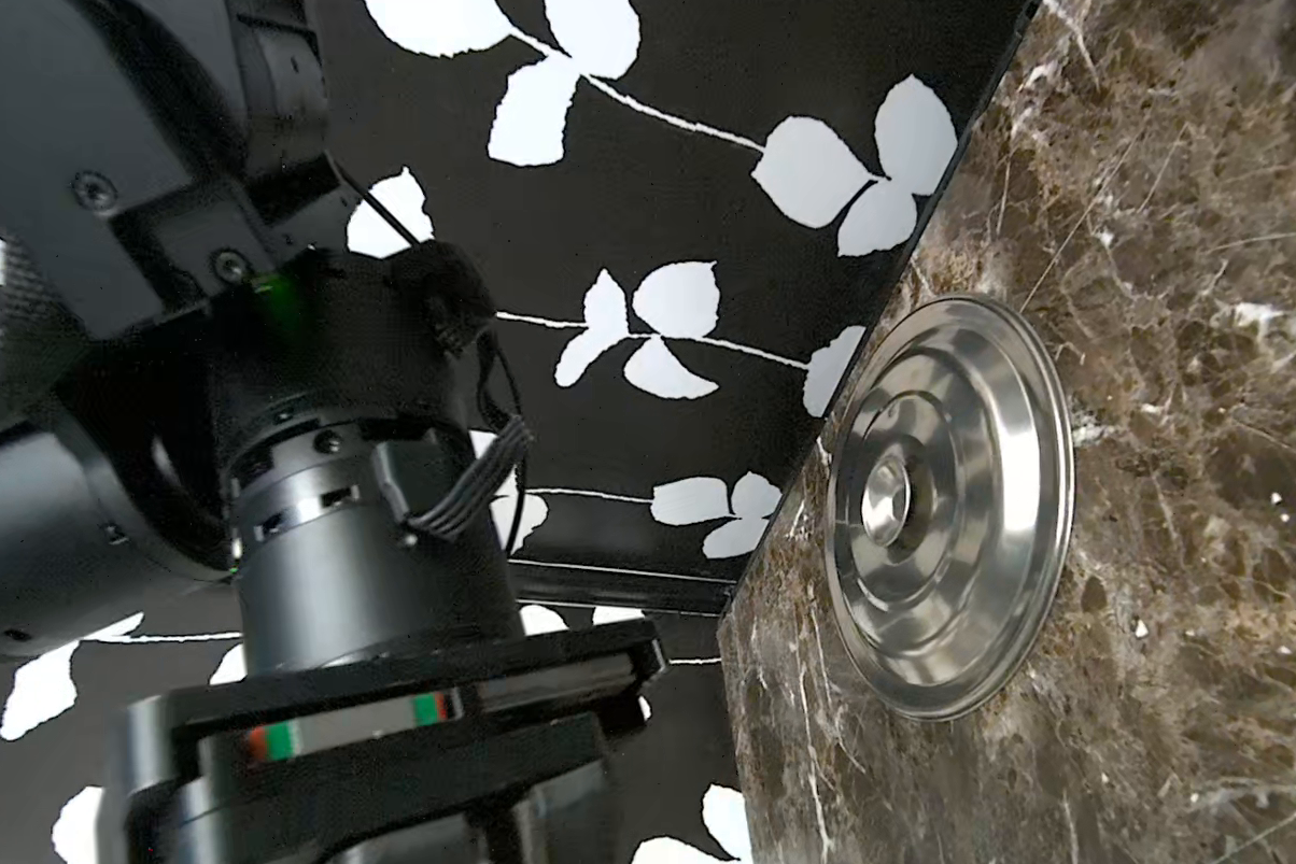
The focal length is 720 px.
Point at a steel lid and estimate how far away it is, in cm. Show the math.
Location: (947, 530)
Edges: (930, 717), (969, 299)
Size in the image = sqrt((969 - 930)**2 + (717 - 299)**2) = 420 px
Physical size ~ 25.3 cm
Depth = focal length * physical size / size in the image = 720 * 25.3 / 420 = 43.4 cm
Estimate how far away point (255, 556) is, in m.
0.149
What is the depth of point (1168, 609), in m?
0.316
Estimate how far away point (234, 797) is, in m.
0.106
